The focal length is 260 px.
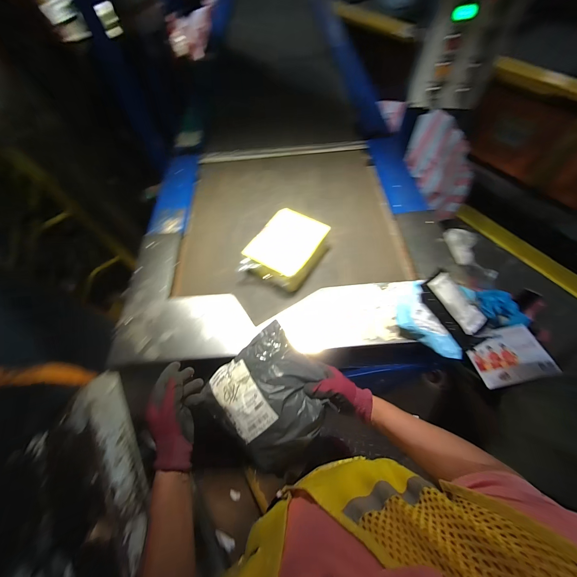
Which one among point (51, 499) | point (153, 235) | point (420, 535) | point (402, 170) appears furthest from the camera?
point (402, 170)

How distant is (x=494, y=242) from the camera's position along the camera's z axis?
1.703 meters

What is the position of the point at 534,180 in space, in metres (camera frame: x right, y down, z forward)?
(1.427, -0.624, 1.514)

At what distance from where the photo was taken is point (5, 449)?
1.949 feet

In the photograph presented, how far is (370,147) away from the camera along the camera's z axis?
956 mm

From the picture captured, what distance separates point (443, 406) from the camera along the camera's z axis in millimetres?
1255

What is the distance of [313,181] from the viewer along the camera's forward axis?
0.922 metres

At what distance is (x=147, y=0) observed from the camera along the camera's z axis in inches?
65.00

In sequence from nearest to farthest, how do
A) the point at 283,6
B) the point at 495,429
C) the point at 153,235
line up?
the point at 153,235, the point at 495,429, the point at 283,6

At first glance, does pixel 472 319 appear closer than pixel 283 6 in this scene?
Yes

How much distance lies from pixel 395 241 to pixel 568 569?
2.176ft

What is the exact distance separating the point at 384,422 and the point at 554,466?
921 millimetres

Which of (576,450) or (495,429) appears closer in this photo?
(576,450)

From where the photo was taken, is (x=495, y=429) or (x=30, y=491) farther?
(x=495, y=429)

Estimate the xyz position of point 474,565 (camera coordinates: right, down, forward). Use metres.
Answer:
(0.125, 0.187, 0.176)

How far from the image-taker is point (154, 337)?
0.604 meters

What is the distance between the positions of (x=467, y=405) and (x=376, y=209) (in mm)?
1059

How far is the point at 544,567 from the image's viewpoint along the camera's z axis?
0.156 m

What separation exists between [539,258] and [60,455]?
236.0 centimetres

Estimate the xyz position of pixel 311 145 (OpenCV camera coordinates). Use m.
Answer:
(0.083, -0.526, 0.958)

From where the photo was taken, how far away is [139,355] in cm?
58.7

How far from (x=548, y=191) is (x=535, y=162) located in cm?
17.8

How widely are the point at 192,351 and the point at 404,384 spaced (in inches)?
31.61
